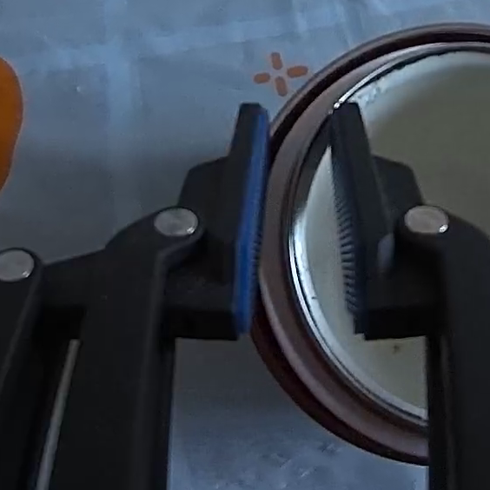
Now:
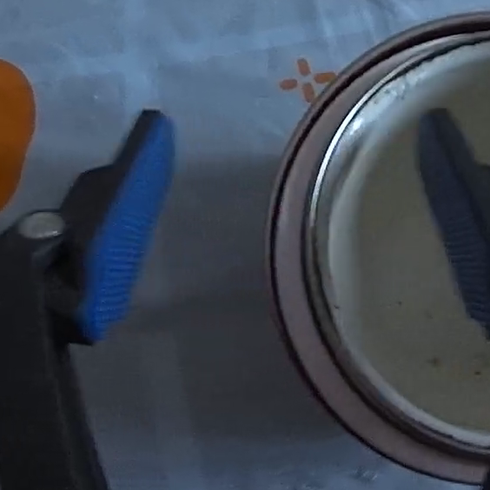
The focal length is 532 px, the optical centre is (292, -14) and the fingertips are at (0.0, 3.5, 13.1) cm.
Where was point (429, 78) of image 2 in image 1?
[398, 85]
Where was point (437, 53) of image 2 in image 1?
[406, 62]
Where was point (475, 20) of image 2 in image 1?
[440, 30]
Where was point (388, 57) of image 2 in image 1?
[361, 64]
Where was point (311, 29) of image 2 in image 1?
[285, 22]
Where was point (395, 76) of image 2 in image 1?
[368, 82]
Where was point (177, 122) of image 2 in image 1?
[156, 113]
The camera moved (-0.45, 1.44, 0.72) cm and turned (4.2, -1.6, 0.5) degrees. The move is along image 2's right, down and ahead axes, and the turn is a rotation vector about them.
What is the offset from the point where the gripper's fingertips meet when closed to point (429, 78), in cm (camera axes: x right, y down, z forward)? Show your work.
Match in image 1: (398, 85)
Lens distortion: small
With the camera's turn undone = (398, 85) rotated by (-4.2, 1.6, -0.5) degrees = (416, 126)
Disparity in y = 126 − 78 = 48 px
Pixels from centre = 126 − (-14) = 140 px
Depth = (focal length × move down − pixels from centre × move ahead) ÷ disparity = (532 × 1.44 − 140 × 0.72) ÷ 48 = (766.08 − 100.8) ÷ 48 = 665.28 ÷ 48 = 13.9 cm
Right of the camera ≈ 3.7 cm
Down from the camera ≈ 2.5 cm
From the fingertips = (right, down, depth) − fingertips = (3.7, 2.5, 13.9) − (0.0, 3.5, 13.1) = (3.7, -1.0, 0.8) cm
Between the fingers? maybe
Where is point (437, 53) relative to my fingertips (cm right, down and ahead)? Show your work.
Match in image 1: (406, 62)
Lens distortion: small
With the camera's turn undone = (406, 62) rotated by (-4.2, 1.6, -0.5) degrees = (424, 102)
Disparity in y = 102 − 53 = 49 px
Pixels from centre = 102 − (-14) = 116 px
Depth = (focal length × move down − pixels from centre × move ahead) ÷ disparity = (532 × 1.44 − 116 × 0.72) ÷ 49 = (766.08 − 83.52) ÷ 49 = 682.56 ÷ 49 = 13.9 cm
Right of the camera = (x − centre x) × depth ÷ focal length = (437 − 292) × 13.9 ÷ 532 = 3.8 cm
Down from the camera = (y − centre y) × depth ÷ focal length = (53 − (-14)) × 13.9 ÷ 532 = 1.8 cm
From the fingertips = (right, down, depth) − fingertips = (3.8, 1.8, 13.9) − (0.0, 3.5, 13.1) = (3.8, -1.7, 0.8) cm
Between the fingers? maybe
